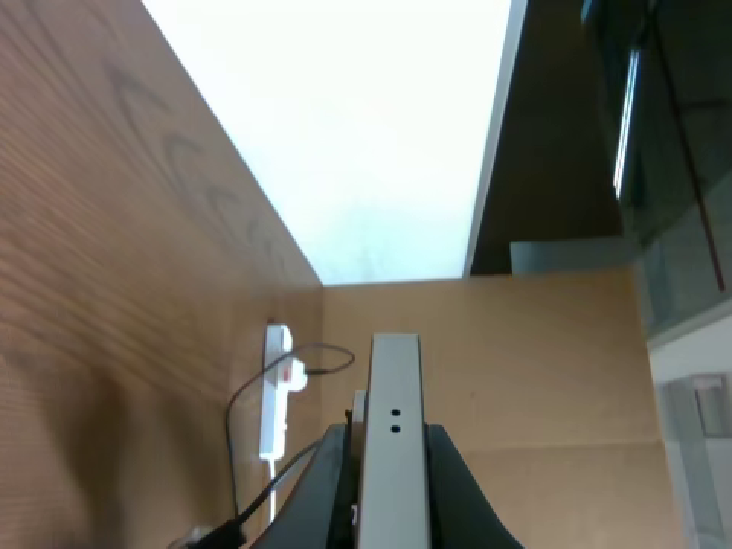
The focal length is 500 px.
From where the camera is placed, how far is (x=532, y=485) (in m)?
1.051

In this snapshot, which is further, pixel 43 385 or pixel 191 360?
pixel 191 360

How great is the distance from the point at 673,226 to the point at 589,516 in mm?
2589

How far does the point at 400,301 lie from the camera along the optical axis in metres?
1.241

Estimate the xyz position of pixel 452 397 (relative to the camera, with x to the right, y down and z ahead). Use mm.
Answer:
(202, 286, 1144)

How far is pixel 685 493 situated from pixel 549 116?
101.37 inches

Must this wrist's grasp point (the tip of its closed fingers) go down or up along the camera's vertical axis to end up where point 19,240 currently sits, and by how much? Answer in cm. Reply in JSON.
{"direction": "up", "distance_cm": 5.6}

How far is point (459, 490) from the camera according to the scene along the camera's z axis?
6.7 centimetres

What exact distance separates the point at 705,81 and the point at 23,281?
3.180 metres

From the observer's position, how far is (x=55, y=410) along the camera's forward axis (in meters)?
0.354

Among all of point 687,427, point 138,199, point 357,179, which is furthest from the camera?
point 687,427

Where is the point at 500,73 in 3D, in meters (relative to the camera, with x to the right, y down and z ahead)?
(0.159, -0.235, 0.569)

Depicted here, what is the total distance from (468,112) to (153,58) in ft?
1.201

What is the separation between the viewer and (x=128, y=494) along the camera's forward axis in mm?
434

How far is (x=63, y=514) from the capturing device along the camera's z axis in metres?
0.357

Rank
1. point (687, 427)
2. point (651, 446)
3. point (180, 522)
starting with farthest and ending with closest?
point (687, 427) > point (651, 446) > point (180, 522)

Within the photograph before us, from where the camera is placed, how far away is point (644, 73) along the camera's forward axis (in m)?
2.951

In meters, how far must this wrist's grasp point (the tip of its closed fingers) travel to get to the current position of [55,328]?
0.342

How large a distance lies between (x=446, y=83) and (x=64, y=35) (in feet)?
1.250

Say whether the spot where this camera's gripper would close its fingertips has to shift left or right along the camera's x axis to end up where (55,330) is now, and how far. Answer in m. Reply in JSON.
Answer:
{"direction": "left", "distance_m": 0.220}

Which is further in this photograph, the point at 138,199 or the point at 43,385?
the point at 138,199

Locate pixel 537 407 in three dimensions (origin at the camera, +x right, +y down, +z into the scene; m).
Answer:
(0.390, 0.303, 1.097)

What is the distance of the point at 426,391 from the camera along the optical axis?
45.66 inches

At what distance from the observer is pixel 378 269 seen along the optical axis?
119.1cm

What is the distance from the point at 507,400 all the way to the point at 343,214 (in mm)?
576

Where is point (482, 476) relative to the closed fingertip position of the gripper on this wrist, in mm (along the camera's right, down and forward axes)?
(253, 413, 982)

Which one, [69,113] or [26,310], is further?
[69,113]
